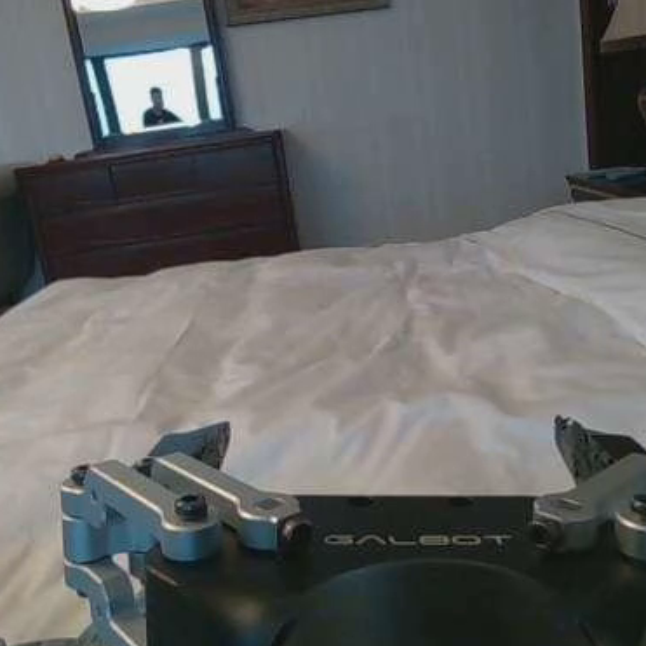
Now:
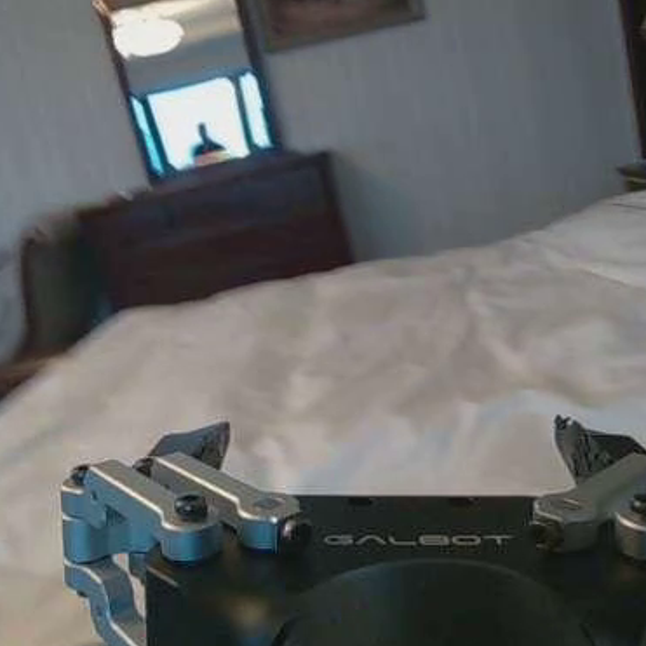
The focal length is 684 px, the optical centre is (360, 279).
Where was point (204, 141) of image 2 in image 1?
[156, 109]
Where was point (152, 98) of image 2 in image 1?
[106, 61]
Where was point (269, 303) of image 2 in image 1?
[206, 283]
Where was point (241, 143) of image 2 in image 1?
[194, 114]
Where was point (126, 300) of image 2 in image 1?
[60, 268]
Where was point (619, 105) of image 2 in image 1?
[572, 113]
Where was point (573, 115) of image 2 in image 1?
[528, 119]
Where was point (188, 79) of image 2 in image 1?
[146, 45]
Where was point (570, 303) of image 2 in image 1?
[506, 308]
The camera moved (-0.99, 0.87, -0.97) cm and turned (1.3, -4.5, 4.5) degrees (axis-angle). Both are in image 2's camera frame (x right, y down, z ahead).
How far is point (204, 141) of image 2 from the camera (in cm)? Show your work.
In image 1: (156, 109)
Lens distortion: small
Corrected for the turn = (156, 109) rotated by (-1.3, 4.5, -4.5) degrees = (202, 143)
Parallax in x = 202 - 204 = -2 px, too small to triangulate
Depth ≈ 339.7 cm
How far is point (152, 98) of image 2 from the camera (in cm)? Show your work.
In image 1: (106, 61)
Lens distortion: small
Corrected for the turn = (106, 61) rotated by (-1.3, 4.5, -4.5) degrees = (152, 101)
Parallax in y = 101 - 98 = 3 px, too small to triangulate
Depth ≈ 334.6 cm
